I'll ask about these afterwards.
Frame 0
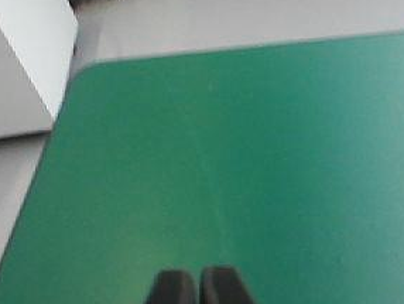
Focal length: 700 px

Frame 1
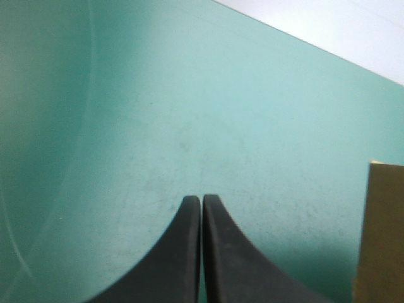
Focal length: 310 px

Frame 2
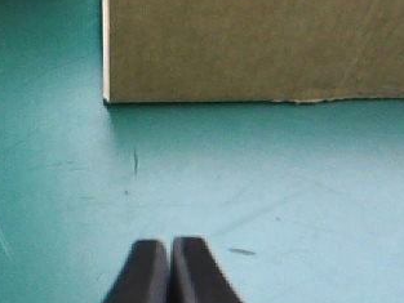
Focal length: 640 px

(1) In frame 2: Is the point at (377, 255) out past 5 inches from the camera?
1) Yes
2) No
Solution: 1
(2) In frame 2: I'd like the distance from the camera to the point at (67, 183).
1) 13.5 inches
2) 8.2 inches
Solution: 2
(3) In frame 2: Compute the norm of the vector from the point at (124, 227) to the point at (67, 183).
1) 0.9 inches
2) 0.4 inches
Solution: 1
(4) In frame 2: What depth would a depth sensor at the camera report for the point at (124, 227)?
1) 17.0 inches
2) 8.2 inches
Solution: 2
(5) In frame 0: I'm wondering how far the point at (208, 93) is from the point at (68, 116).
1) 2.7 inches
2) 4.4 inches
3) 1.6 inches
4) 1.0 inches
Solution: 2
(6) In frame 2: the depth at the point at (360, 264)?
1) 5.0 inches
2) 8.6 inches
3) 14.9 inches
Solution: 2
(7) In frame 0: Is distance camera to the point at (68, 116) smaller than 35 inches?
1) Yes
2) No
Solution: 1
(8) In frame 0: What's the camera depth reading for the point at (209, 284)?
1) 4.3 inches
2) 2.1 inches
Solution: 1
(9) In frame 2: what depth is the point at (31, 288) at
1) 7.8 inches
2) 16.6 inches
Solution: 1
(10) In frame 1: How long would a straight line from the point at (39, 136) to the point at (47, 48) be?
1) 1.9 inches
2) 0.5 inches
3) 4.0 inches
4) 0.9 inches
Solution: 3
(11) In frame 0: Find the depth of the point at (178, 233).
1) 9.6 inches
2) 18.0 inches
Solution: 2
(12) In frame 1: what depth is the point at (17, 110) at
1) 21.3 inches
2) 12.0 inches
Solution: 2
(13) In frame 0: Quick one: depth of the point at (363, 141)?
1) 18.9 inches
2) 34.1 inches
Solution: 1
